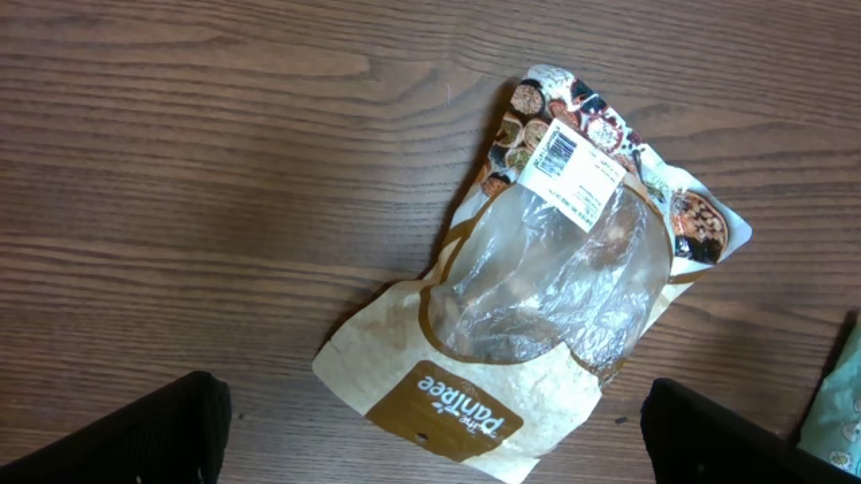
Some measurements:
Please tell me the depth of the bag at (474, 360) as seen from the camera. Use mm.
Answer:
221mm
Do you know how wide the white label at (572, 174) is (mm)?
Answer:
44mm
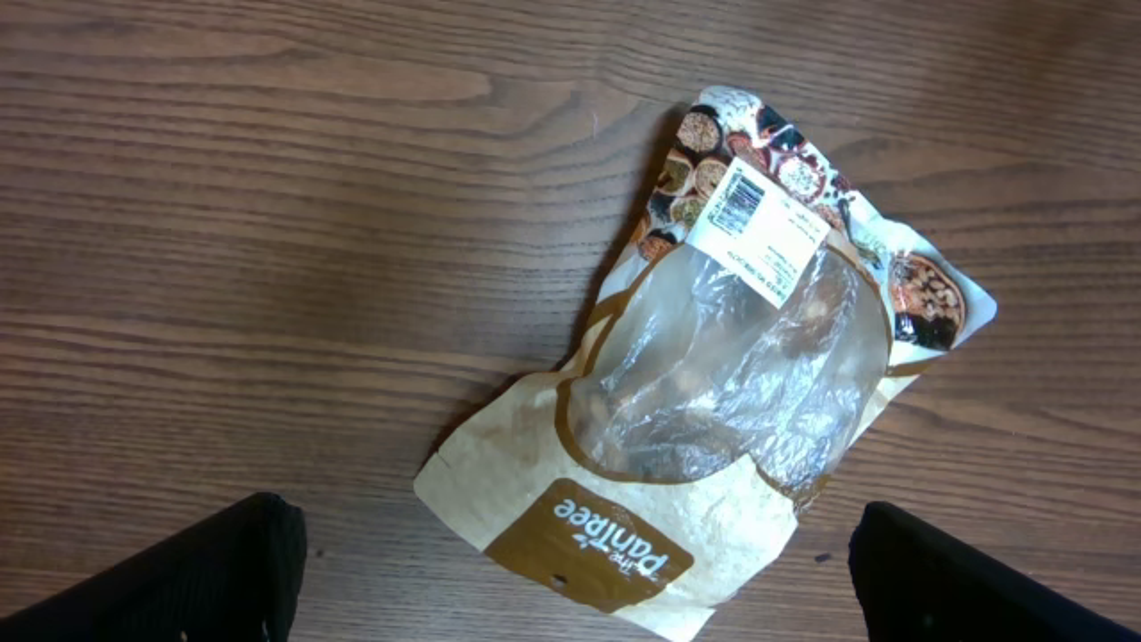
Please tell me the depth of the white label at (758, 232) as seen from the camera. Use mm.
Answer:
216mm
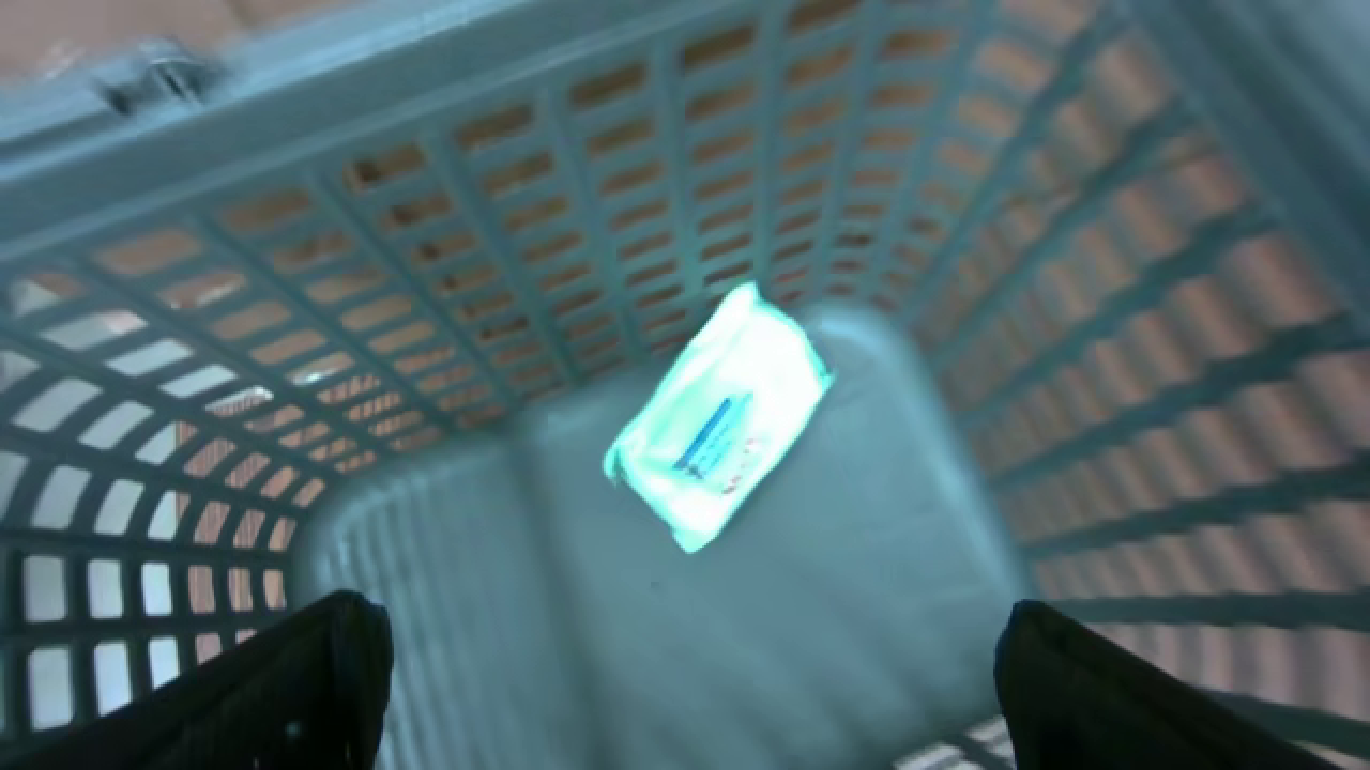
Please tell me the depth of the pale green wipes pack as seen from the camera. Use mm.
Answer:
348mm
